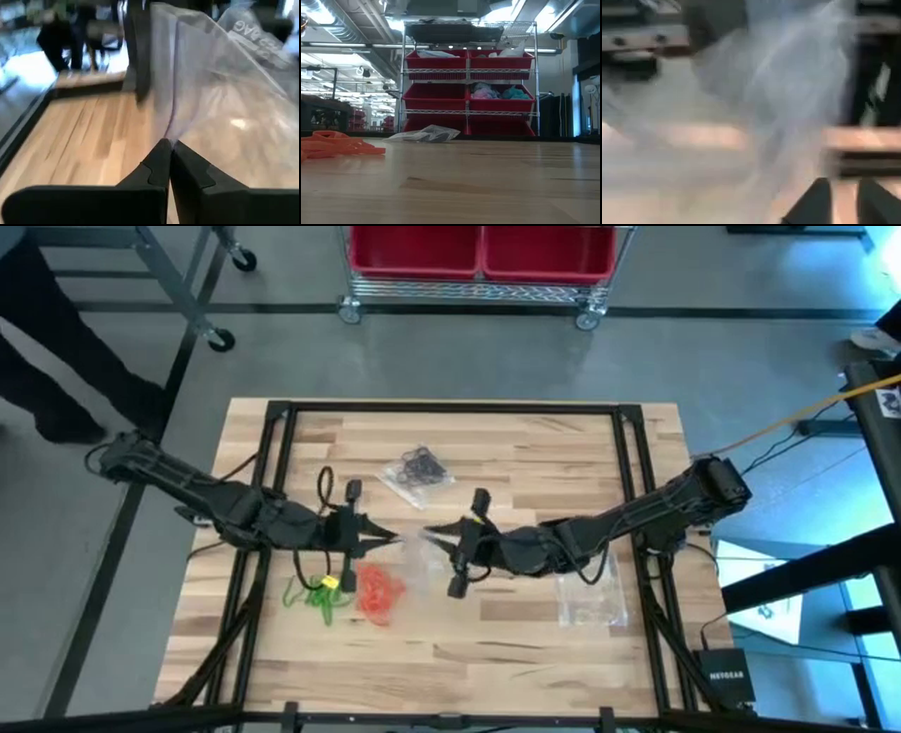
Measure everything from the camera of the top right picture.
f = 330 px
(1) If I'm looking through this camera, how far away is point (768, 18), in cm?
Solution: 15.1
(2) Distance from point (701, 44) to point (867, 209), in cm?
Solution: 10.5
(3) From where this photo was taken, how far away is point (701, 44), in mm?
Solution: 158
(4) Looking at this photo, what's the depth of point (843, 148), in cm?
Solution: 65.8
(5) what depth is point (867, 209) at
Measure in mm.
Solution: 87
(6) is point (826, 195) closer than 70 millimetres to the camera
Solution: no
